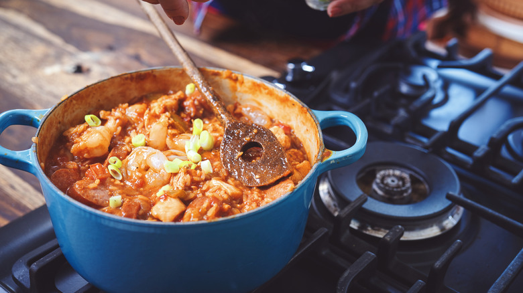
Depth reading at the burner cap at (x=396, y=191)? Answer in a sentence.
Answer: The burner cap at (x=396, y=191) lies at roughly 65.0 cm from the camera.
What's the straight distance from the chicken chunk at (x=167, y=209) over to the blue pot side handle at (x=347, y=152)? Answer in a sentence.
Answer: Measured point to point, the chicken chunk at (x=167, y=209) and the blue pot side handle at (x=347, y=152) are 15.4 cm apart.
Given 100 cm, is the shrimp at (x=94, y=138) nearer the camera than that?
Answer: Yes.
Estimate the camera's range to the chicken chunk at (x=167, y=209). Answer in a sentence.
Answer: The image puts the chicken chunk at (x=167, y=209) at a depth of 53.1 cm.
